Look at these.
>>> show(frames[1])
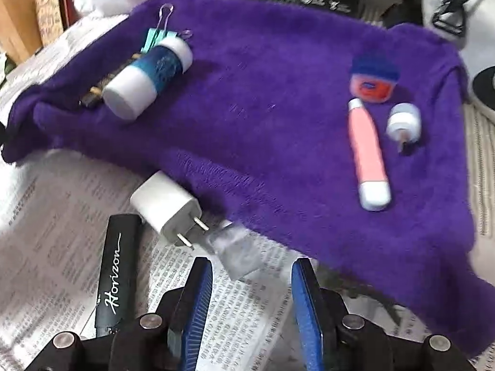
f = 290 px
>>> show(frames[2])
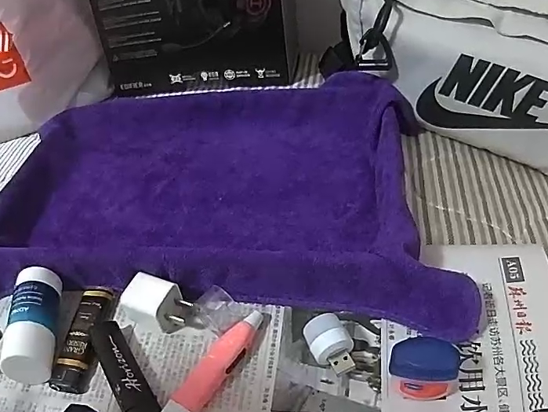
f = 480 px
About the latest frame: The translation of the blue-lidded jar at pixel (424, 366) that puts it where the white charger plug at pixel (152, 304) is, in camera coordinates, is 153 mm to the left, 28 mm up and 48 mm forward.
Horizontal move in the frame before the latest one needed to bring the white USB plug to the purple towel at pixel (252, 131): right.
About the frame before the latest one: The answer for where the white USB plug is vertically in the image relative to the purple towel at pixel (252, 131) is down.
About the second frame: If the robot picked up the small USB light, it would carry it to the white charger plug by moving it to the left in the frame.
